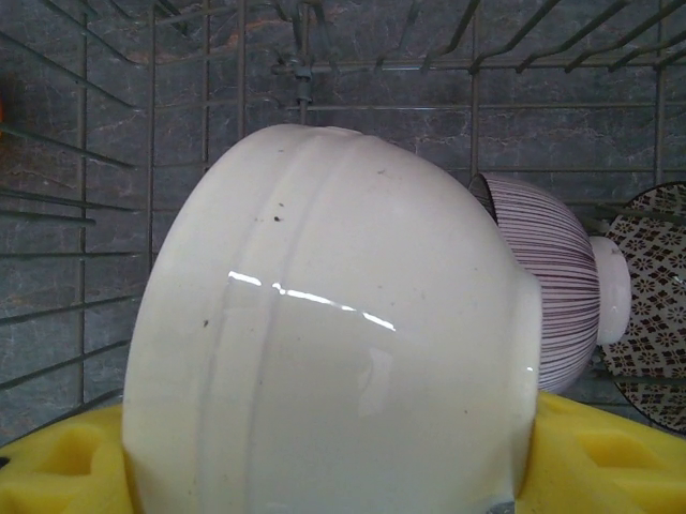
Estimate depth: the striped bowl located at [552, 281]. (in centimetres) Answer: 15.0
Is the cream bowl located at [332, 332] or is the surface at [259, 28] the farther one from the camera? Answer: surface at [259, 28]
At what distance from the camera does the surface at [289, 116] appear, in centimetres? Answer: 30.6
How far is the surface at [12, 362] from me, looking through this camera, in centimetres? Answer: 32.3
